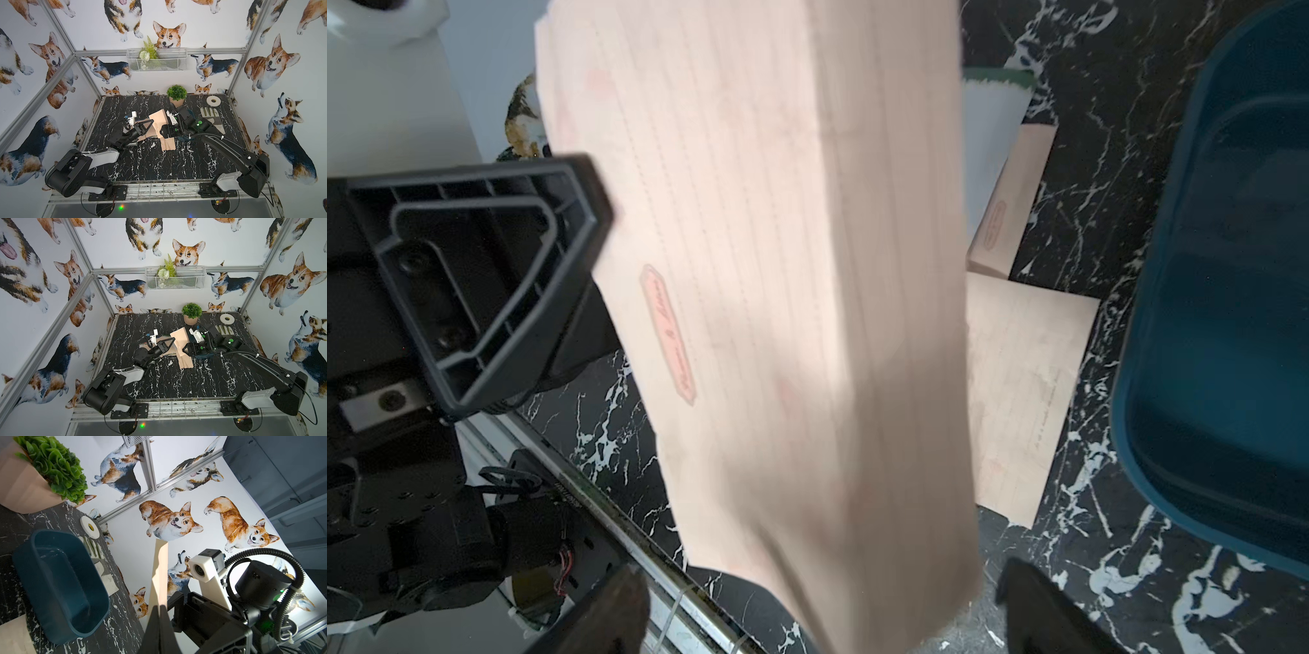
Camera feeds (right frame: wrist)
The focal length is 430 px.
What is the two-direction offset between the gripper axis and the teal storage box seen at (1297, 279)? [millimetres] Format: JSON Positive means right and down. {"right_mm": 251, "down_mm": -11}
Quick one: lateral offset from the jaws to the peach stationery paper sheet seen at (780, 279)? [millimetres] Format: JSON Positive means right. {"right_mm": -9}
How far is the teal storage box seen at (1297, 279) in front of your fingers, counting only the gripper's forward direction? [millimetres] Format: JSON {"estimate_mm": 159}
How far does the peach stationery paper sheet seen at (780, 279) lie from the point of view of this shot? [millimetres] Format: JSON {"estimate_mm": 81}
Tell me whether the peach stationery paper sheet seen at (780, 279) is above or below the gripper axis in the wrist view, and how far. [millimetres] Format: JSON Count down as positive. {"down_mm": -61}
